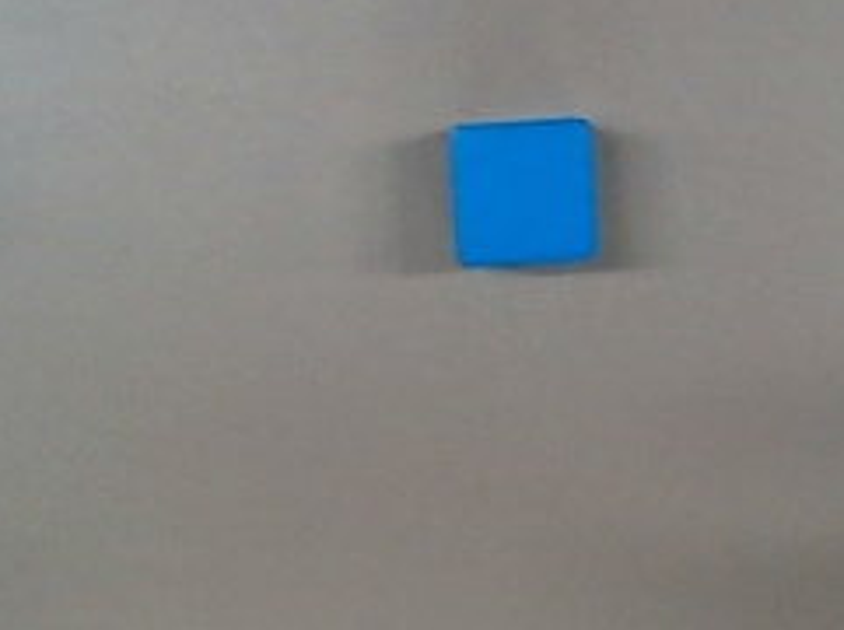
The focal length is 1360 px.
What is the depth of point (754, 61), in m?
0.512
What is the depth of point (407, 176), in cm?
51.7
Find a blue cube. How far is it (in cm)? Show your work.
Location: (523, 190)
Edge pixels: (446, 194), (604, 194)
Size in the image = 604 − 446 = 158 px
Actual size ≈ 5.5 cm
Depth = focal length × actual size ÷ size in the image = 1360 × 5.5 ÷ 158 = 47.3 cm
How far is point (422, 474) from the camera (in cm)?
52.8
